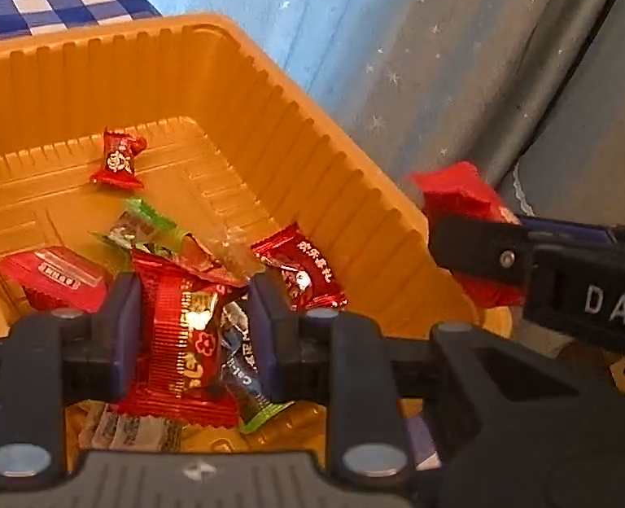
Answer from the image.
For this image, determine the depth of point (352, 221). 0.329 m
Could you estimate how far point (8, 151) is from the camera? 0.319 m
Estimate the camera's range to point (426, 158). 1.267 m
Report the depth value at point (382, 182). 0.317 m
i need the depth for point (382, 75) 1.176 m
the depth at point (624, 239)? 0.189 m
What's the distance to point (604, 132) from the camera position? 1.016 m
